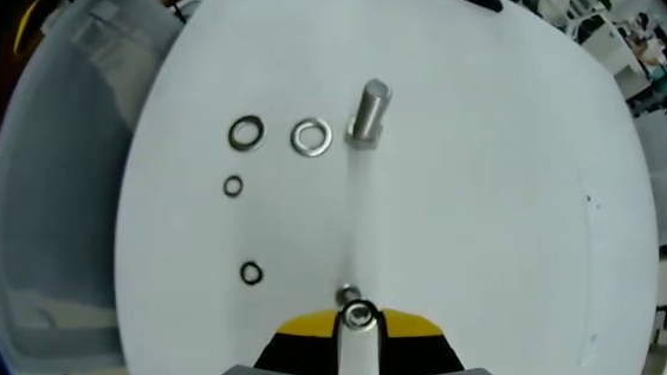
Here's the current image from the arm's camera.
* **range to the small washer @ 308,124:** 8 inches
